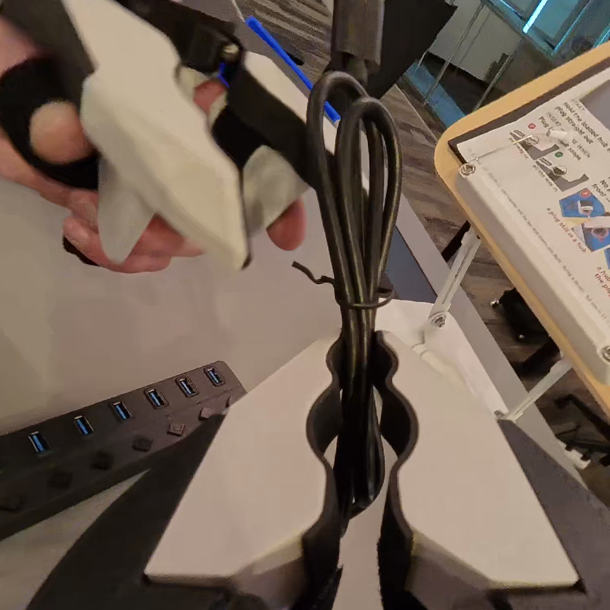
Question: Not the pixel distance, the real one: how far is the point at (214,499) from the point at (567,399)? (Unit: cm) A rough figure will do.
Answer: 221 cm

Question: How long would a straight line from the point at (102,288) to the point at (481,103) be? (Unit: cm) A rough figure will do.
Answer: 523 cm

Question: depth of the point at (481,103)
(Unit: cm) A rough figure will do.
Answer: 474 cm

Question: Out of the point at (208,43) and the point at (301,586), which is closer in?
Answer: the point at (301,586)

